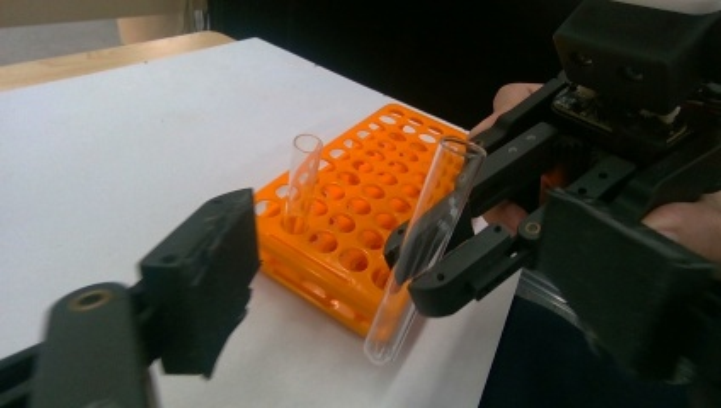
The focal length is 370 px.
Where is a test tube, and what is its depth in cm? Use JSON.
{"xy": [459, 157], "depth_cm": 11.1}
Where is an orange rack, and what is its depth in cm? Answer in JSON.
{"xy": [327, 262], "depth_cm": 21.7}
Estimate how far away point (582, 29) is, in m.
0.128
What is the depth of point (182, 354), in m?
0.074
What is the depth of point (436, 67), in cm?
109.8
